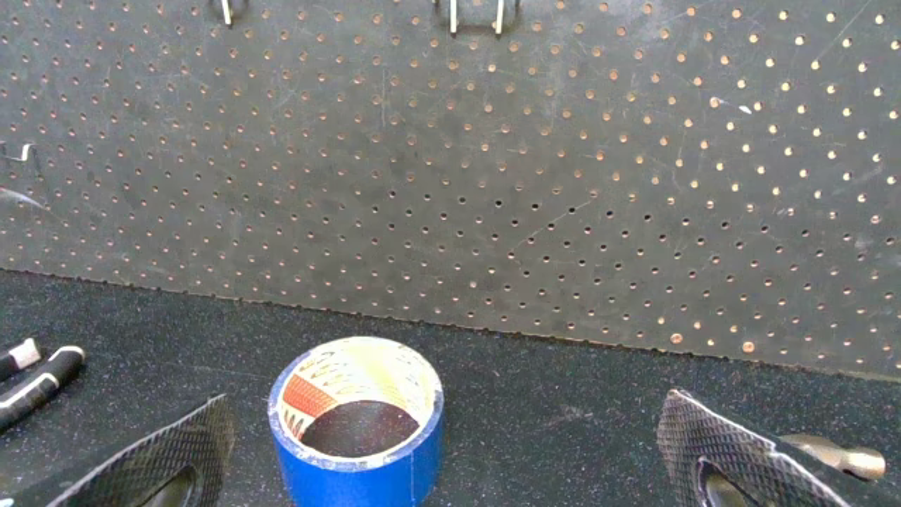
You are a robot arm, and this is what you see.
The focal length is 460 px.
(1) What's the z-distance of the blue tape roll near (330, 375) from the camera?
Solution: About 27.5cm
